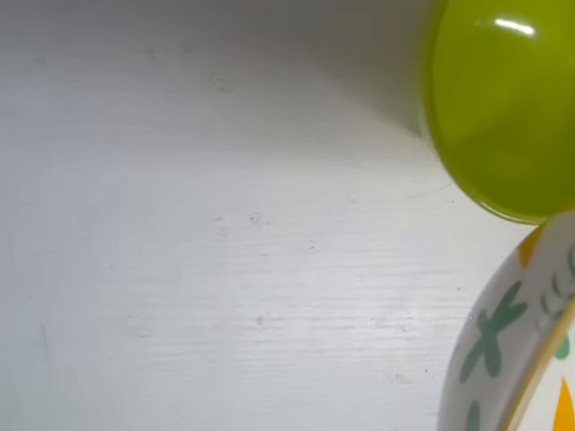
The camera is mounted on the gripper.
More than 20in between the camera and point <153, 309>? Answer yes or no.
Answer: no
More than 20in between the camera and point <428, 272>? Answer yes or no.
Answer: no
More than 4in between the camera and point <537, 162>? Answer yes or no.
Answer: yes
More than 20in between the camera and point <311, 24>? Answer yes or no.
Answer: no
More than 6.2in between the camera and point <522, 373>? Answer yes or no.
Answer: no
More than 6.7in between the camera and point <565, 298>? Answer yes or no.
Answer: no
